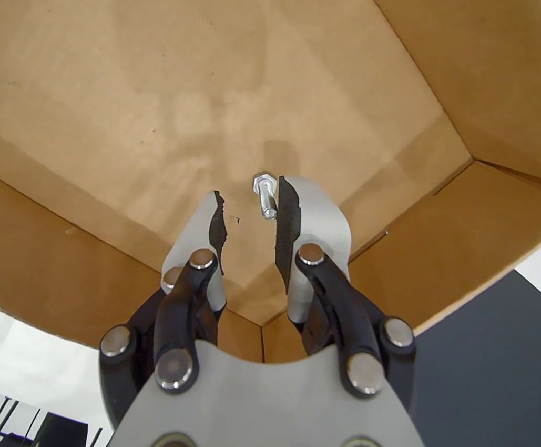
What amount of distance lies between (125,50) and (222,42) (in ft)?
0.152

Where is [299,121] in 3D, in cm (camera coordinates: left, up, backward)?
(-1.5, 5.6, -13.6)

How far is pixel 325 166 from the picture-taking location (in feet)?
0.494

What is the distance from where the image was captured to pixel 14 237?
0.125 m

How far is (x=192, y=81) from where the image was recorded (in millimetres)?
122

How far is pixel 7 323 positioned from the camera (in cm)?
20.3

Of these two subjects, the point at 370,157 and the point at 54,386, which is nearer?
the point at 370,157

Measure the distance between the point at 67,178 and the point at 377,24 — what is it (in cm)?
18.5

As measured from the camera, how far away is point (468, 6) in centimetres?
7.6

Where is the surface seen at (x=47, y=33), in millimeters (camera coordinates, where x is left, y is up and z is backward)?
(103, 87, -103)

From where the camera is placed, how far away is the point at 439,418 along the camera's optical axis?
607 millimetres

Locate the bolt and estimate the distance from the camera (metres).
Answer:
[266,198], 0.140 metres

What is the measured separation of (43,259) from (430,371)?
33.46 inches

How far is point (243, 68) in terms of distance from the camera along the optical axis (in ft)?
0.395

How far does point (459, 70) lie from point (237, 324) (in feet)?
0.692

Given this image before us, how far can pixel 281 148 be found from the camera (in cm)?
14.4

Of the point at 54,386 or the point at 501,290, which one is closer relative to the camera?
the point at 54,386

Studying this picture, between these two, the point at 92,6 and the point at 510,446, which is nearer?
the point at 92,6
